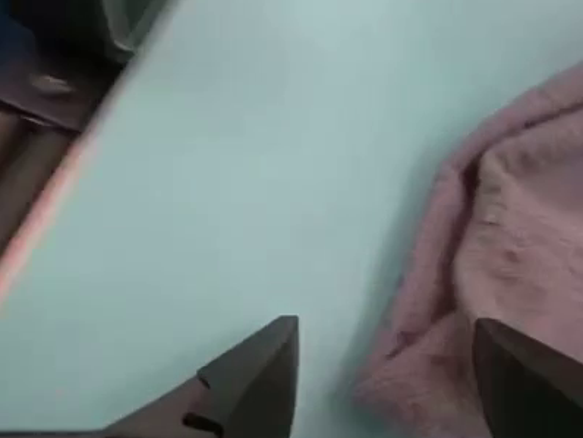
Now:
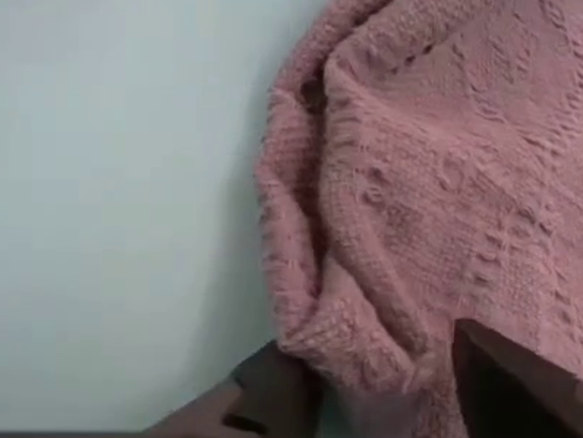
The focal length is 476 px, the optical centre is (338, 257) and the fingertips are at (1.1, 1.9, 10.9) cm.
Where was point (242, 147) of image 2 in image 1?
[403, 210]
